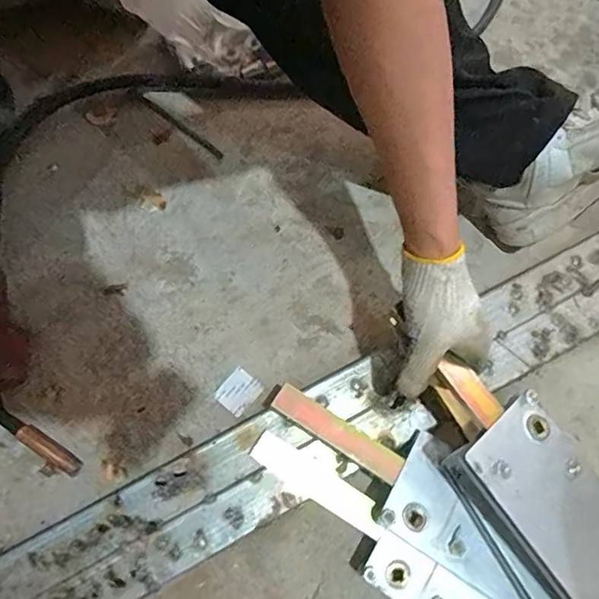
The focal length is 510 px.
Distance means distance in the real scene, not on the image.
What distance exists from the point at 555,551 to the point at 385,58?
0.416 metres

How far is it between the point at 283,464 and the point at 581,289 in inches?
15.58

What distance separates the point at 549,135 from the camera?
0.503 meters

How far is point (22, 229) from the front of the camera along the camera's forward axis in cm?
62.0

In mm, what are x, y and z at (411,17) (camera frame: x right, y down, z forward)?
(75, -187, 338)

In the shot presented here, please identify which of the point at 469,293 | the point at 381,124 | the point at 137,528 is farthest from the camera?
the point at 137,528

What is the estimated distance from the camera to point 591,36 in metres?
0.738

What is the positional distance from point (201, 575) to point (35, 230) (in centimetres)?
44.2

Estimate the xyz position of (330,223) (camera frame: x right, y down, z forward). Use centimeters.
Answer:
(3.9, -9.6, 64.1)

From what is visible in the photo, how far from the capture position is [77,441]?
55.6cm

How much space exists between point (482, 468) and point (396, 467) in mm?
92

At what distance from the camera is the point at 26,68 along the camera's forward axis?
2.132ft

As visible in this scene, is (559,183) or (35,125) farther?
(35,125)

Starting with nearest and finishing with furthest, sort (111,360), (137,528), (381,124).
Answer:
(381,124)
(137,528)
(111,360)

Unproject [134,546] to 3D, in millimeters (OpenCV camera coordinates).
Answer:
(-162, 243, 499)

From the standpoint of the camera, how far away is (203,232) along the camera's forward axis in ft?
2.071

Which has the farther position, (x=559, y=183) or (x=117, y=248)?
(x=117, y=248)

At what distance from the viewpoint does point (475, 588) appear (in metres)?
0.485

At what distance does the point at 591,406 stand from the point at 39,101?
2.546ft

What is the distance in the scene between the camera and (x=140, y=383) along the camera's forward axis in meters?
0.580

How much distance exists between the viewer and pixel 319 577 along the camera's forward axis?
52.2 cm

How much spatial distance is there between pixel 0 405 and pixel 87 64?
442mm

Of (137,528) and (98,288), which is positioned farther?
(98,288)
